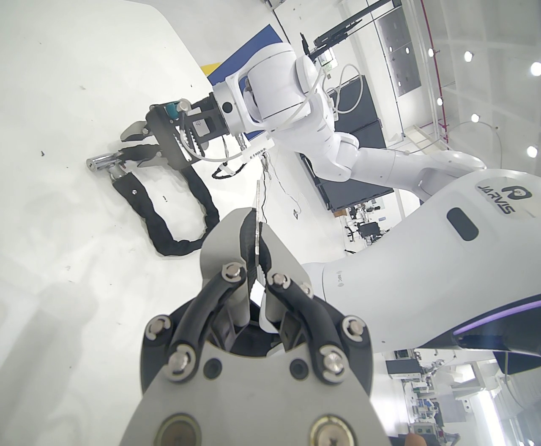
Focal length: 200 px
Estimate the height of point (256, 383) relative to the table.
9.9 inches
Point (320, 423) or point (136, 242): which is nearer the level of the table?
Point (136, 242)
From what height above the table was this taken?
11.5 inches
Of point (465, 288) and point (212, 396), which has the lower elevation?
Point (212, 396)
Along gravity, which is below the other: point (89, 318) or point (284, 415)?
Point (89, 318)
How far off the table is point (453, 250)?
15.2 inches
